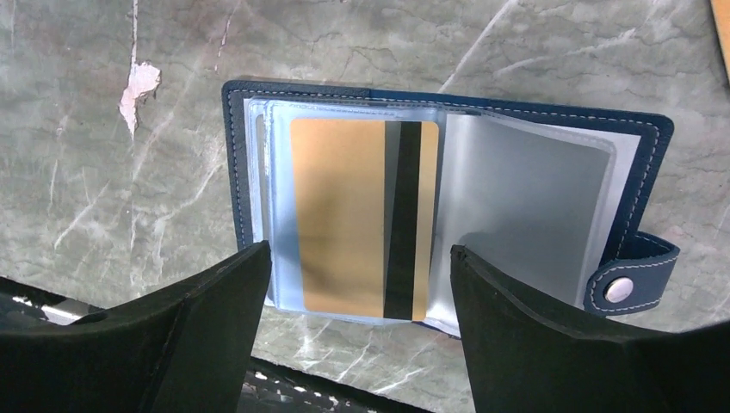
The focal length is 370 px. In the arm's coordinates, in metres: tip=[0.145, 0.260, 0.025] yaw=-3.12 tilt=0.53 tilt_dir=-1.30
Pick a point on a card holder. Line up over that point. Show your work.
Card holder: at (543, 142)
Spot straight below the gripper: (357, 251)
Offset right in the picture ≈ 0.064 m
Offset up in the picture ≈ 0.045 m
Picture right, in the arm's axes = (cos(yaw), sin(yaw)) = (cos(-3.12), sin(-3.12)) = (-1.000, -0.022)
Picture up, in the arm's axes = (-sin(yaw), cos(yaw)) = (0.022, -1.000)
Move = offset right * picture right + offset up * picture up = 0.064 * (-1.000, -0.022) + 0.045 * (0.022, -1.000) = (-0.063, -0.046) m
New position = tip + move = (0.145, 0.260) + (-0.063, -0.046) = (0.082, 0.214) m
Length of the move = sqrt((-0.063)^2 + (-0.046)^2) = 0.078 m
Lined up before moving (within 0.02 m)? 0.078 >= 0.02, so no
